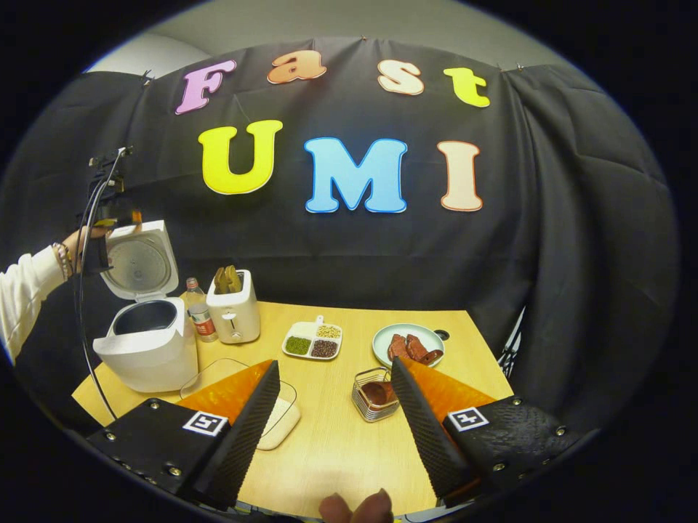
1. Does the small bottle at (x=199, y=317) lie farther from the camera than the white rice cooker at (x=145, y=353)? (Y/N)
Y
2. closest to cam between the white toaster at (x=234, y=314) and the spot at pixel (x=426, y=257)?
white toaster at (x=234, y=314)
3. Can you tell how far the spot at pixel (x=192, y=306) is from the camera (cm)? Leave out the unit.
52.4
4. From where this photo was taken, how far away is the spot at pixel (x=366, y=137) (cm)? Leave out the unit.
68.9
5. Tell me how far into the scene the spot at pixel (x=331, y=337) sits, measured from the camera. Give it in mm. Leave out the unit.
630
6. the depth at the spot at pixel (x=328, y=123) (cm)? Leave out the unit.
66.6
